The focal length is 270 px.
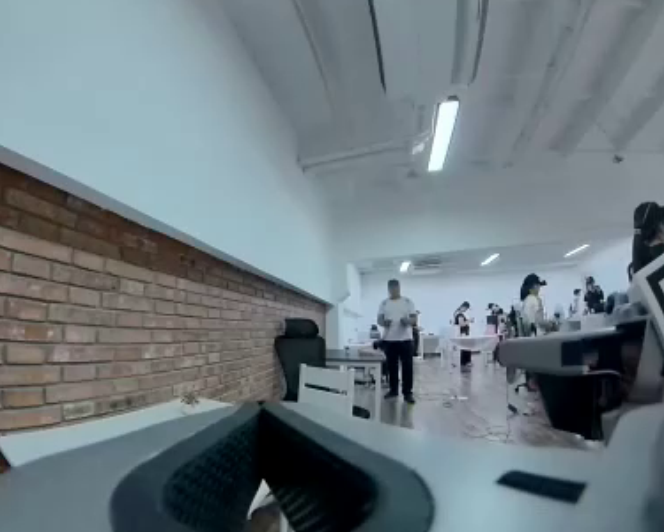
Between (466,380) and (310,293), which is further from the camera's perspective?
(466,380)

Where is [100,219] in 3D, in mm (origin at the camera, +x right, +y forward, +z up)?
(-731, 637, 157)

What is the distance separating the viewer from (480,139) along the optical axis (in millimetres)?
3296

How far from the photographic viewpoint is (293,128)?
2.646m

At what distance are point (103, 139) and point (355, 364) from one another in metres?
2.662

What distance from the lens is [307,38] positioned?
1675mm

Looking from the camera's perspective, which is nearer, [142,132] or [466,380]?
[142,132]

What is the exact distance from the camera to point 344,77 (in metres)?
2.201

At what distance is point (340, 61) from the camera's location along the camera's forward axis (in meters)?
2.029

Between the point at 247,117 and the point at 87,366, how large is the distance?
1635 mm

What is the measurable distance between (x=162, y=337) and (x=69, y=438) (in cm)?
51.5

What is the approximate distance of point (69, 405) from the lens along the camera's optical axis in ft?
1.522

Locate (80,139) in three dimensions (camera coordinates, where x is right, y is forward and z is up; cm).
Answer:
(-63.2, 45.5, 34.7)

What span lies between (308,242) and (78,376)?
2.376 m

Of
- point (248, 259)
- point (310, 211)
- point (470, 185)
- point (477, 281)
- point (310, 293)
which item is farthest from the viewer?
point (477, 281)

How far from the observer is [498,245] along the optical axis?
3.707 meters

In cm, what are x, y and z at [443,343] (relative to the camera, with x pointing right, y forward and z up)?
(274.3, 647.2, -182.7)

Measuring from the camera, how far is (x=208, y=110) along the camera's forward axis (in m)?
1.088

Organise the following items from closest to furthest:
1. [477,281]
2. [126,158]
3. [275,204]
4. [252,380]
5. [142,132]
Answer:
1. [126,158]
2. [142,132]
3. [252,380]
4. [275,204]
5. [477,281]

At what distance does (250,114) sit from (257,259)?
3.284 feet

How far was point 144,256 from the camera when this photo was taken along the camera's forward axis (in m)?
0.827

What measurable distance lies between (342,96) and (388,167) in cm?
132.5

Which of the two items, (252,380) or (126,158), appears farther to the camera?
(252,380)
